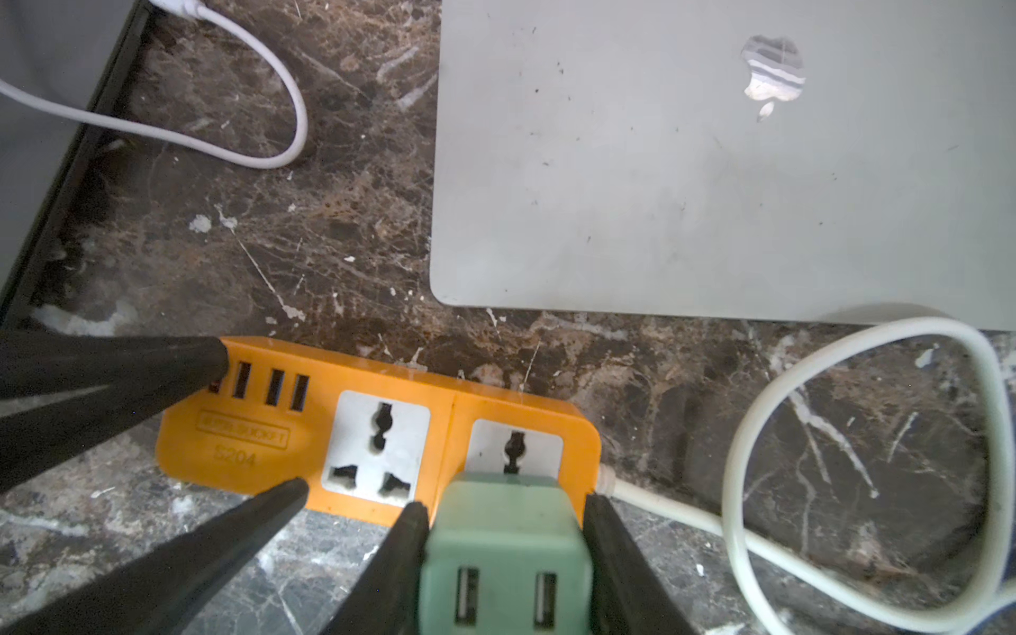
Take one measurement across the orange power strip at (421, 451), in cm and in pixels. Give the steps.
Physical size ~ 14.5 cm
Opposite edges: (183, 401), (592, 488)
Apparent size = sqrt((592 - 183)**2 + (488 - 401)**2) = 418 px
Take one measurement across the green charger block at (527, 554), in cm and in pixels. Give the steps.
Physical size ~ 3.7 cm
Opposite edges: (425, 554), (589, 554)
Apparent size = 589 - 425 = 164 px
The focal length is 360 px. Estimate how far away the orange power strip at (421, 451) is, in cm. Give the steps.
Depth = focal length * physical size / apparent size = 360 * 14.5 / 418 = 12.5 cm
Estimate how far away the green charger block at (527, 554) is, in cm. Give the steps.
Depth = focal length * physical size / apparent size = 360 * 3.7 / 164 = 8.1 cm
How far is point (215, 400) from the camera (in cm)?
12.2
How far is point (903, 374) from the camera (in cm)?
17.5
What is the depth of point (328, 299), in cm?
16.3
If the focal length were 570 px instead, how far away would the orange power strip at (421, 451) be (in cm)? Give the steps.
Depth = focal length * physical size / apparent size = 570 * 14.5 / 418 = 19.8 cm
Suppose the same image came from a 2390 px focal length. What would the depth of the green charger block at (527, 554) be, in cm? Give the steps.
Depth = focal length * physical size / apparent size = 2390 * 3.7 / 164 = 53.9 cm
